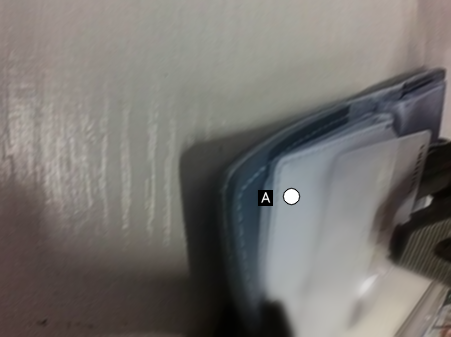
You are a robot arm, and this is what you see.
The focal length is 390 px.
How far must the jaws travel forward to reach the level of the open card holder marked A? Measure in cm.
Roughly 0.9 centimetres
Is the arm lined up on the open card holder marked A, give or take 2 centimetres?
No
